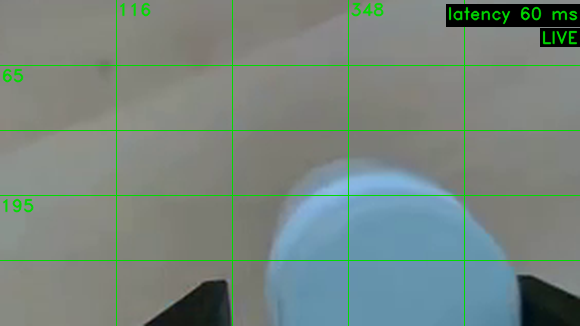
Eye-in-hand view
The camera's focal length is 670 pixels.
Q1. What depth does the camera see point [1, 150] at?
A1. 0.170 m

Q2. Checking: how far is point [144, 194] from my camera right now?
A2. 0.170 m

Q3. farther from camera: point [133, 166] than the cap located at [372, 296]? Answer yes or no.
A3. yes

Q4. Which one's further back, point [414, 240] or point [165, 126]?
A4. point [165, 126]

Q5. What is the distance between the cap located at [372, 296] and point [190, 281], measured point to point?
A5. 0.086 m

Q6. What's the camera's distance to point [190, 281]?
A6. 0.172 m

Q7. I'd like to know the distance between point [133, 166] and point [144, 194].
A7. 0.007 m

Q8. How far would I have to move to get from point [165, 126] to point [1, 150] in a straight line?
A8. 0.042 m

